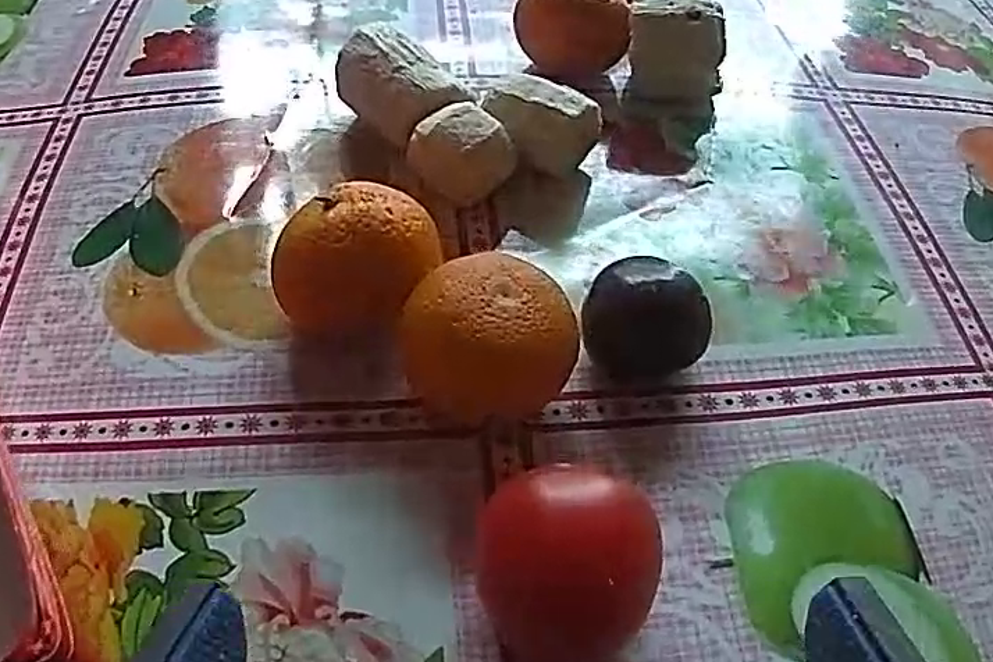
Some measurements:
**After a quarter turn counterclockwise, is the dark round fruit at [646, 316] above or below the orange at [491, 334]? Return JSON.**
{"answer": "above"}

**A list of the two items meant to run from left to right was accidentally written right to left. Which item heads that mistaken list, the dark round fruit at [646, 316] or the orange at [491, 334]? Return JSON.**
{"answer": "the dark round fruit"}

